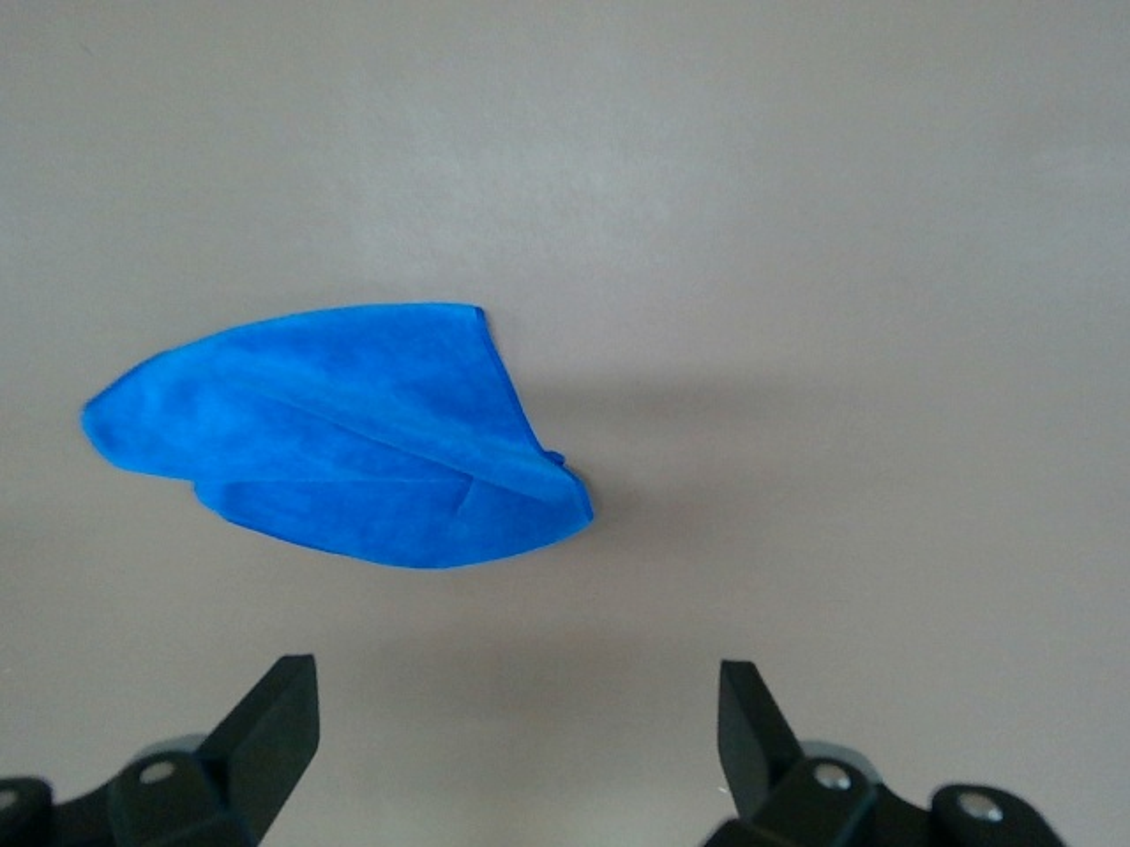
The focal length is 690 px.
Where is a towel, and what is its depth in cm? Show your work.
Pixel: (355, 431)
Edges: (95, 449), (533, 431)
Apparent span = √((533 − 95)² + (449 − 431)²) = 438 px
True span ≈ 30.5 cm
Depth = focal length × true span / apparent span = 690 × 30.5 / 438 = 48.0 cm
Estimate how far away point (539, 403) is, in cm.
47.4
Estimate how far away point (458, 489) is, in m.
0.477
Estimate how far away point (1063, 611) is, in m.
0.515
